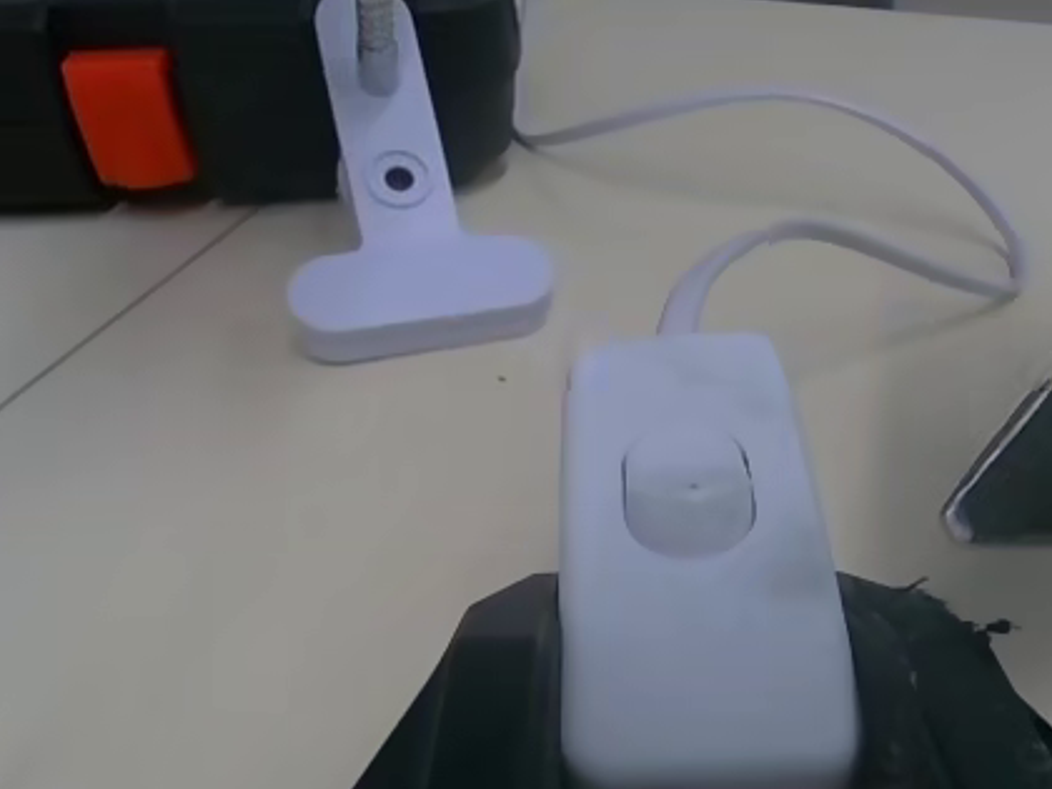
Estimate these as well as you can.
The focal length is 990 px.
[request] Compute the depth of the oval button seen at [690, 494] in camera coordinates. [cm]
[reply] around 8.7 cm
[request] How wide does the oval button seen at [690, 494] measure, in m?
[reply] around 0.011 m
